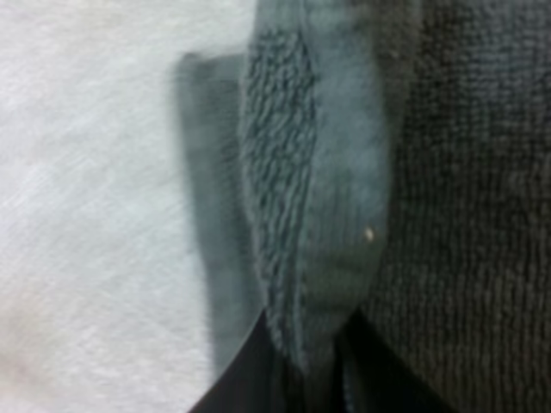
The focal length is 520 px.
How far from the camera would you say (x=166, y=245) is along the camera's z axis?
222 mm

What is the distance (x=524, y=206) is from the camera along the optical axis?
138mm

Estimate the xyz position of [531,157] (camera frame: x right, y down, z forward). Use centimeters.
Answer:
(6.3, -1.5, 13.4)

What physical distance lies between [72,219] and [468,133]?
0.196 m

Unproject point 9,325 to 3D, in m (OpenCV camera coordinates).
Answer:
(-0.171, 0.070, 0.332)

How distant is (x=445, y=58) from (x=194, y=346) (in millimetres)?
157

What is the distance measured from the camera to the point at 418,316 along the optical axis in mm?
159

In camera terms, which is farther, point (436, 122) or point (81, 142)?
point (81, 142)

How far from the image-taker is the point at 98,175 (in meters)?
0.238

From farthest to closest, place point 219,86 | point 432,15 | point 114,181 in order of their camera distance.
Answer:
point 114,181
point 219,86
point 432,15

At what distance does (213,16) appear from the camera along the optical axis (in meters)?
0.180

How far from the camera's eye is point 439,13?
135 mm

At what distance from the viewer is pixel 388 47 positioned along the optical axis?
0.461ft

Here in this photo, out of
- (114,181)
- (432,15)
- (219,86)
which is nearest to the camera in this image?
(432,15)

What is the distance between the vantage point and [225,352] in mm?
221

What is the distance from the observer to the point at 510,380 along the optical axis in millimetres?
152

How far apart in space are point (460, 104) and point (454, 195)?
0.025 metres

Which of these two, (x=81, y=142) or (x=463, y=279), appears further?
(x=81, y=142)

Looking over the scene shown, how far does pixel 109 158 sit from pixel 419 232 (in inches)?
5.60

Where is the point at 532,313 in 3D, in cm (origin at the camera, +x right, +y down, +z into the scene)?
(6.8, 2.7, 14.4)

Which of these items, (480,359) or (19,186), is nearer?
(480,359)

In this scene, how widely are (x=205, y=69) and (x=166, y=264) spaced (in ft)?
0.280

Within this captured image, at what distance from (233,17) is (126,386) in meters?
0.193
